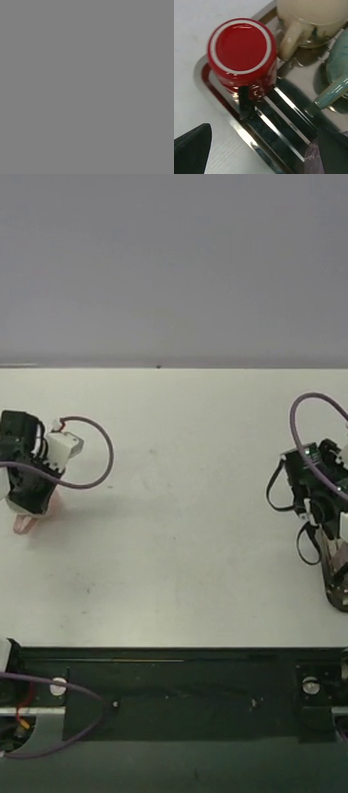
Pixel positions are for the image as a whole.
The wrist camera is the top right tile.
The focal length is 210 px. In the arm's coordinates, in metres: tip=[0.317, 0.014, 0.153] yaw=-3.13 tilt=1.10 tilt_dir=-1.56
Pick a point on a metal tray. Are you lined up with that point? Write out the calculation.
Metal tray: at (274, 167)
Spot straight below the gripper: (265, 141)
Error right in the image ≈ 0.014 m
Error up in the image ≈ -0.037 m
Image right, in the arm's axes = (cos(yaw), sin(yaw)) = (cos(-3.13), sin(-3.13)) = (-1.000, -0.012)
Image up, in the arm's axes = (-sin(yaw), cos(yaw)) = (0.012, -1.000)
Move = error right × image right + error up × image up = 0.014 × (-1.000, -0.012) + (-0.037) × (0.012, -1.000) = (-0.014, 0.037) m
Goal = tip + move = (0.317, 0.014) + (-0.014, 0.037) = (0.303, 0.051) m
Distance to move = √((-0.014)² + 0.037²) = 0.040 m
Lined up (within 0.02 m)? 0.040 ≥ 0.02, so no
